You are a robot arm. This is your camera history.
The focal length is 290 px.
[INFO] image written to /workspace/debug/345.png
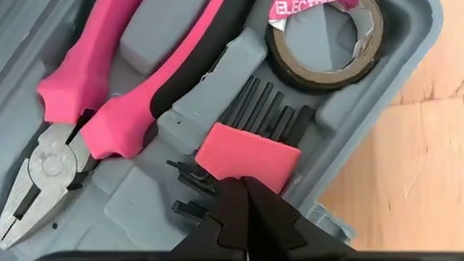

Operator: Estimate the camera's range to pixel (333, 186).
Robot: 0.097 m
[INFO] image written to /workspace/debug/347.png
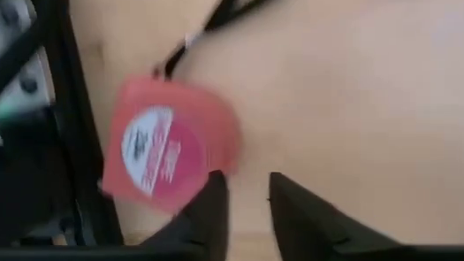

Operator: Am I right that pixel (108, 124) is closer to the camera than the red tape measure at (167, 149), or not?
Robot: No
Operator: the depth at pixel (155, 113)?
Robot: 0.118 m
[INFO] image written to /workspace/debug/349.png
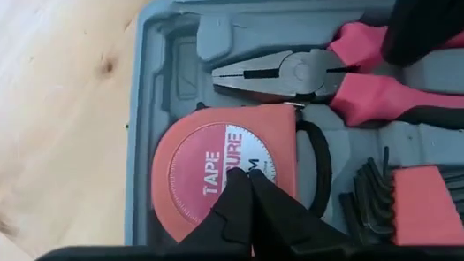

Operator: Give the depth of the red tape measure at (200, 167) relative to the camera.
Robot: 0.105 m
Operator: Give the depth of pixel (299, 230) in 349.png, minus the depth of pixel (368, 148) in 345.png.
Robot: -0.031 m
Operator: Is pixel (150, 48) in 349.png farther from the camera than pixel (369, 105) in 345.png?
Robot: Yes
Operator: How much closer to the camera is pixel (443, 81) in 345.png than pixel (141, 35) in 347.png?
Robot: 0.049 m
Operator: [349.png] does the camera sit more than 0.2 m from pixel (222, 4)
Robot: No
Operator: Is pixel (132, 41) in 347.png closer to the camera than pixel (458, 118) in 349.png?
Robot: No
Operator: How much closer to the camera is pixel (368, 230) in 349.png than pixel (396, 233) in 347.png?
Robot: 0.023 m
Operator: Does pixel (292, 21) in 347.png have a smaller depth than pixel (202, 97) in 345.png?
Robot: No
